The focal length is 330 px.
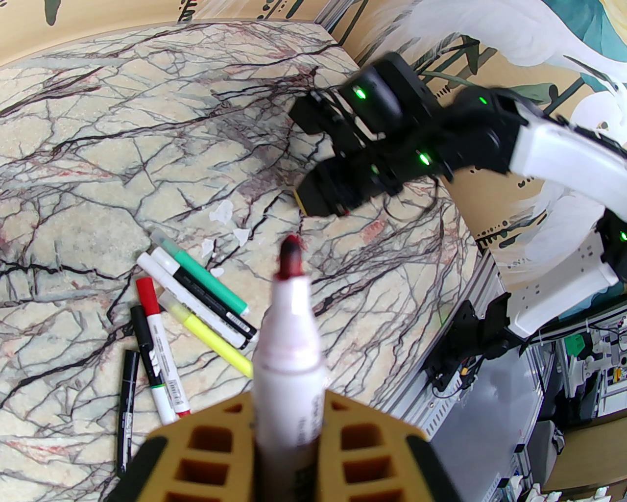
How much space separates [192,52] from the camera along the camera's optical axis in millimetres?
455

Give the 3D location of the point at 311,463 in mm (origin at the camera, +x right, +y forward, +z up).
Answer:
(6, 61, -51)

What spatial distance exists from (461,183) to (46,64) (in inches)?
34.06

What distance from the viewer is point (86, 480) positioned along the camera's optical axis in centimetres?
20.0

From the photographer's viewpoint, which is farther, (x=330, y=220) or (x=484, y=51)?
(x=484, y=51)

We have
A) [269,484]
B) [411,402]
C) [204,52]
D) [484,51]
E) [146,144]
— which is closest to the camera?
[269,484]

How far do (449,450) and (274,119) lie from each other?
633 mm

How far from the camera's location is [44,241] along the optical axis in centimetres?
26.8

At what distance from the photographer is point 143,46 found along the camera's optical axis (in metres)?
0.414

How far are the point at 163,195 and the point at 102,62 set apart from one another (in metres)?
0.251

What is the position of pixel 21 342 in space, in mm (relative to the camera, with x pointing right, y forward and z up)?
(-258, 222, -99)

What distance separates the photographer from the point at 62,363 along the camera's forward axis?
239 millimetres

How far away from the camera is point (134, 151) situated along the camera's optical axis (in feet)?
1.160

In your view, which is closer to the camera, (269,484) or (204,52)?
(269,484)

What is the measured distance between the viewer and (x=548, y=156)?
0.674 ft

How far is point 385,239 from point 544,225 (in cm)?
44.2

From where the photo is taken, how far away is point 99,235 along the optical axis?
11.89 inches

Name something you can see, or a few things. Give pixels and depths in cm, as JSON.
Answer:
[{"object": "loose pens", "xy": [196, 304], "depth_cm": 31.7}, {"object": "white marker", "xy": [289, 333], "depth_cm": 5.9}]
